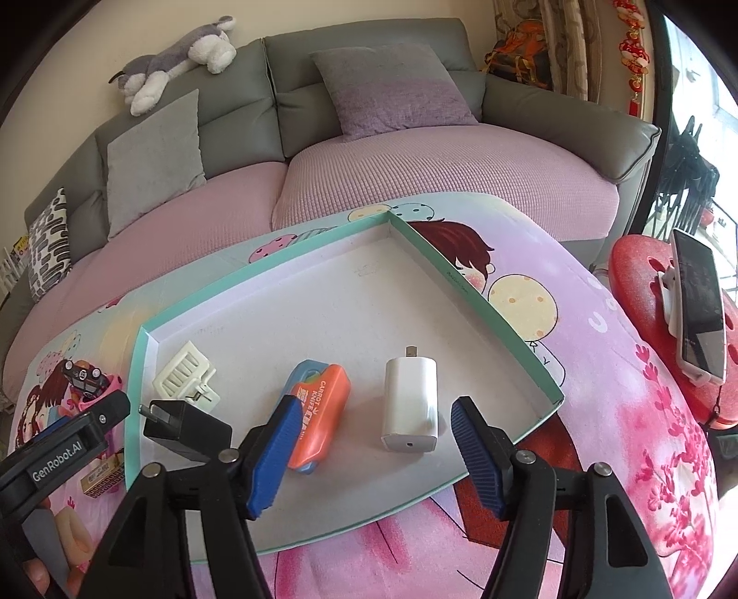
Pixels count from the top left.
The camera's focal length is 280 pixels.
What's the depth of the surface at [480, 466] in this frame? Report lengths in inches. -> around 3.1 inches
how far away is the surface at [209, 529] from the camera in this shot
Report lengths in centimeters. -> around 4.4 centimeters
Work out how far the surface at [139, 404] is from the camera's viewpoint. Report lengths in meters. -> around 0.181 meters
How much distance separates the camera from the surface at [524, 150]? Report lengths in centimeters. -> around 48.0 centimeters
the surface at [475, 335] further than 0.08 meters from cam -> yes
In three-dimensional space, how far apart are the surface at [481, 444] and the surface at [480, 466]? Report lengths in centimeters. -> around 0.8 centimeters
